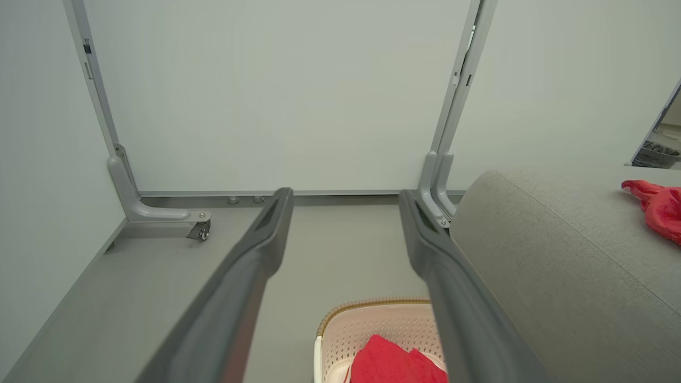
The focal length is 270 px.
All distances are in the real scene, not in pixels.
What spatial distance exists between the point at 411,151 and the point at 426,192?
6.72 inches

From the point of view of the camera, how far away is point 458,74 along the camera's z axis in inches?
31.79

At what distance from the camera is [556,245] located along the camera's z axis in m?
0.45

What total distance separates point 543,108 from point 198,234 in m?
1.20

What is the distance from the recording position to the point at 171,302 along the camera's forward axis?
0.61 metres

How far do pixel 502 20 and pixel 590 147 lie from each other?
0.70 metres

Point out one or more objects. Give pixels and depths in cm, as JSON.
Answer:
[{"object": "basket", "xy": [371, 322], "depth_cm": 50.7}]

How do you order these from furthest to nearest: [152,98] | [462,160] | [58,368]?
[462,160] > [152,98] > [58,368]

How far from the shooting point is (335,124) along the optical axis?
0.81 m

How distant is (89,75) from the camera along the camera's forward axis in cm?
53.0

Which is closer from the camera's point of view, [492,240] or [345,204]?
[492,240]

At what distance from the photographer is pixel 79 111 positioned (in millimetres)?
516

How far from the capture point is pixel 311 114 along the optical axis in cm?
78.3

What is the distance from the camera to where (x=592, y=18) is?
2.527ft

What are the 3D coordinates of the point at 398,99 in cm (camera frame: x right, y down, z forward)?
(17.8, -28.2, 81.2)

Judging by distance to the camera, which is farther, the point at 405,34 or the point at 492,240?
the point at 405,34

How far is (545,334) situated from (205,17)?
95.5 cm

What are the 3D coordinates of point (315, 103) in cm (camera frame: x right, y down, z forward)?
(-7.1, -25.8, 76.9)
